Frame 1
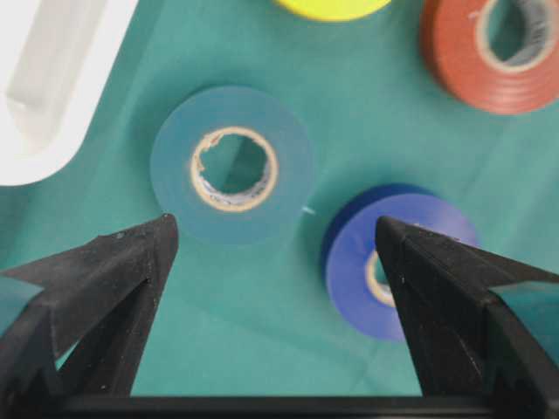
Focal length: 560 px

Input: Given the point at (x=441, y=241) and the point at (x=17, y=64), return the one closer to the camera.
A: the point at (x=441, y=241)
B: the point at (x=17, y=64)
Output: A
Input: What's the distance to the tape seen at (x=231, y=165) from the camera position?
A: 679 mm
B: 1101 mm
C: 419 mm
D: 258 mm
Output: D
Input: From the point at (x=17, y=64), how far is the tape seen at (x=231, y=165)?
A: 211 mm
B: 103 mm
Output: B
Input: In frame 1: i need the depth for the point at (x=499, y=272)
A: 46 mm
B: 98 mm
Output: B
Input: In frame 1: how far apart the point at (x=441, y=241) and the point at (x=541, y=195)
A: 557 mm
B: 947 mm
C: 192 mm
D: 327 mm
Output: C
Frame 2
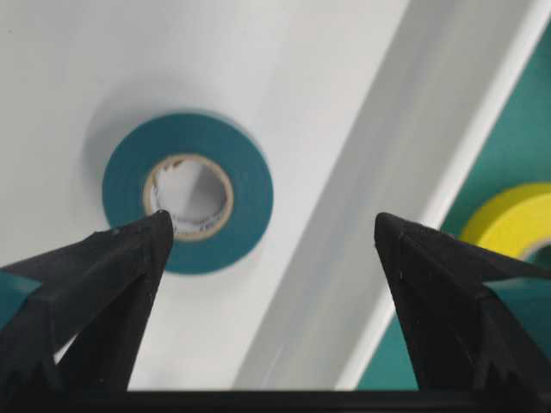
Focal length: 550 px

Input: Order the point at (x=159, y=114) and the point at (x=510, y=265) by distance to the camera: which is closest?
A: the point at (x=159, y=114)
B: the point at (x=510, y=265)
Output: B
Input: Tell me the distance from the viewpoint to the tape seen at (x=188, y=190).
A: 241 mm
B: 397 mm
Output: A
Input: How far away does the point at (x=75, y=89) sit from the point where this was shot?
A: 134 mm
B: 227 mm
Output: B
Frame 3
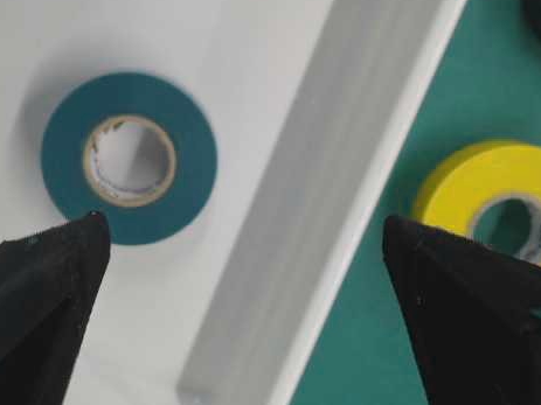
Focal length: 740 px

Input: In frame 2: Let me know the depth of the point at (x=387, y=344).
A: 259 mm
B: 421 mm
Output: A
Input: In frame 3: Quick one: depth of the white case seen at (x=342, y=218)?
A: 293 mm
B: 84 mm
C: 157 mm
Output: A
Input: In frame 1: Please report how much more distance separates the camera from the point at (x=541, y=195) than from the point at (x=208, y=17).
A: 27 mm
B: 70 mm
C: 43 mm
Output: C
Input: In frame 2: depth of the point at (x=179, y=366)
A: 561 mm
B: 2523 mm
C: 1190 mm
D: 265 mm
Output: D
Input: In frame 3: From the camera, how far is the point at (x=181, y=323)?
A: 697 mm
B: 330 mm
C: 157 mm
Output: B
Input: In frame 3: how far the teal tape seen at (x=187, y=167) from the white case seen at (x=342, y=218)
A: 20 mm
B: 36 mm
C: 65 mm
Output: C
